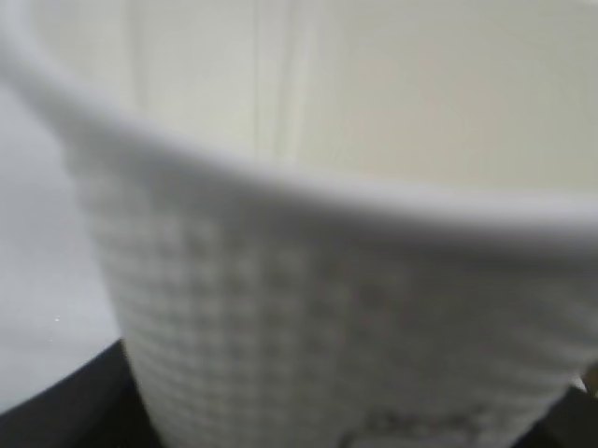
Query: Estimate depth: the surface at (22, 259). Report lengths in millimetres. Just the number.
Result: 247
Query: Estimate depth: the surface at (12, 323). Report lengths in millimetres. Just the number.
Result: 215
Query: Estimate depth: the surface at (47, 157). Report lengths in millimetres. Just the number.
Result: 336
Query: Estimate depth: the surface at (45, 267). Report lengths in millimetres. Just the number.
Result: 246
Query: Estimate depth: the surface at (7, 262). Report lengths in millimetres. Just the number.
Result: 243
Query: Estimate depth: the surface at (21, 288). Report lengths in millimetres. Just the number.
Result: 231
